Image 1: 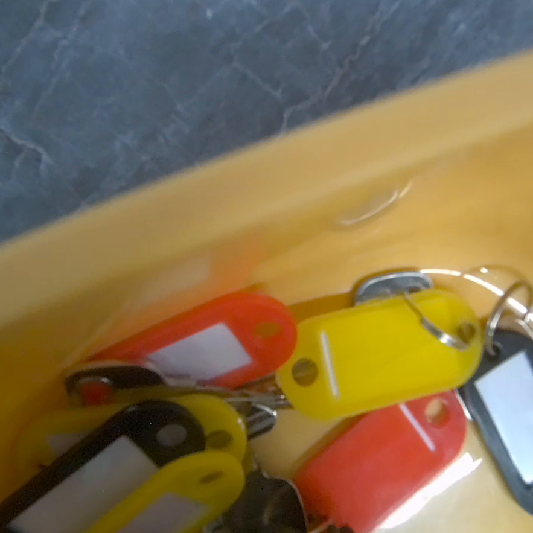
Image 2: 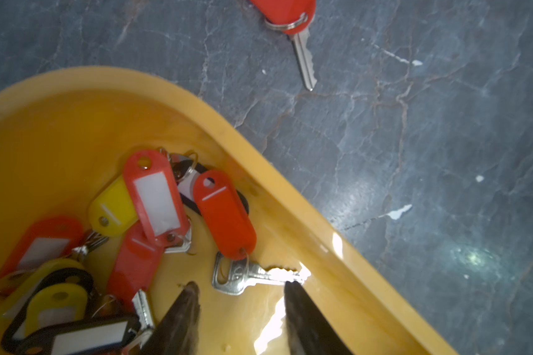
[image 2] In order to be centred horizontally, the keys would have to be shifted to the right.
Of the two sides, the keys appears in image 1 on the right.
